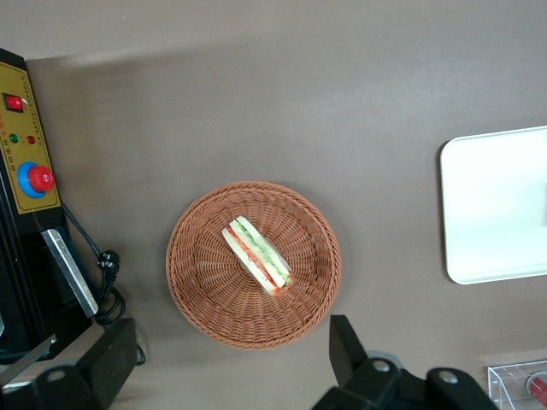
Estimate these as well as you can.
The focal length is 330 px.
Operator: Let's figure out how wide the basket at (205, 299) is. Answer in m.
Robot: About 0.287 metres.
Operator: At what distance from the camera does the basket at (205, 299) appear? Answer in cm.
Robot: About 59.6 centimetres.
